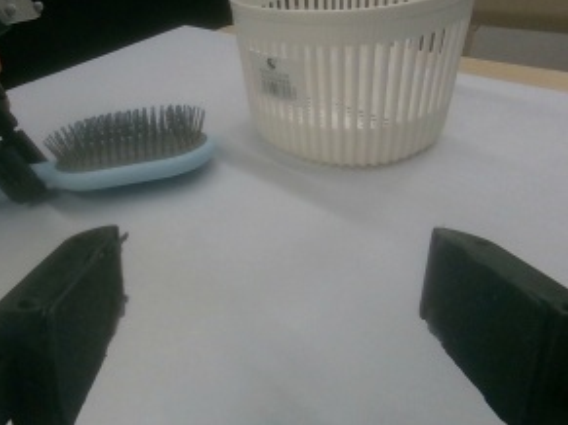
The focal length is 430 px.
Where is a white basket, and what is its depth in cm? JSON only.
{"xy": [350, 51], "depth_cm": 23.8}
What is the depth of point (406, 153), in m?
0.281
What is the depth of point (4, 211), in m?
0.303
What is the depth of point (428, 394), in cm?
16.2
